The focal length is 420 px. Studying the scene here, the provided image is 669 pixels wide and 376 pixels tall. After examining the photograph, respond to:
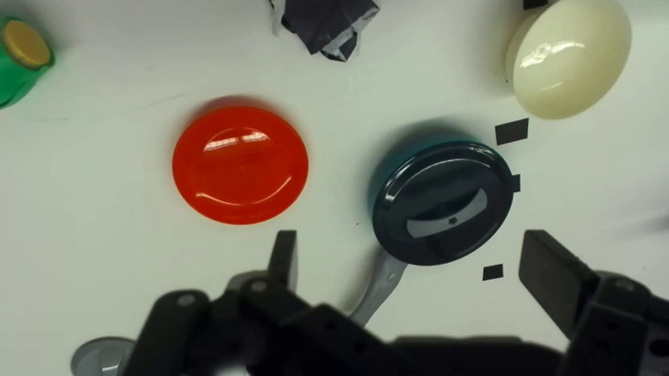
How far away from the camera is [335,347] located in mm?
85

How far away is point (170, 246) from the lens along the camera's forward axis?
1.103 ft

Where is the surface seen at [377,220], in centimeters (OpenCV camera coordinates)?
(3.3, 2.5, 32.1)

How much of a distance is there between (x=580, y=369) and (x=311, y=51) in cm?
24.1

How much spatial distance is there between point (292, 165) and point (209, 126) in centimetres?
6.6

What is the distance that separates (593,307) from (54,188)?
1.078 ft

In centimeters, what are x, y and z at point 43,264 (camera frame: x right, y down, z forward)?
(-22.9, 6.0, 32.4)

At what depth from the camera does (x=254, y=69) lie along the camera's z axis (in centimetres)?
28.0

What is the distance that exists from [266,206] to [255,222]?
15 mm

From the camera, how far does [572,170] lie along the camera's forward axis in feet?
1.212

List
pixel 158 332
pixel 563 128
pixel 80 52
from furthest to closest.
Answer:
pixel 563 128 → pixel 80 52 → pixel 158 332

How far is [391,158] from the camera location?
0.322m

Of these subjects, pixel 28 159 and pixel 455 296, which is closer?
pixel 28 159

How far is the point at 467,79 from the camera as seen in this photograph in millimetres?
310

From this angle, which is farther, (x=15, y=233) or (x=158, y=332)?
(x=15, y=233)

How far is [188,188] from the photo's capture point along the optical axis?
30.3 cm

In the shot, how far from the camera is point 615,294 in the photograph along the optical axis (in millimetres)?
112

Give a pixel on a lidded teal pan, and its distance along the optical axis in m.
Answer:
(444, 182), 0.311 m
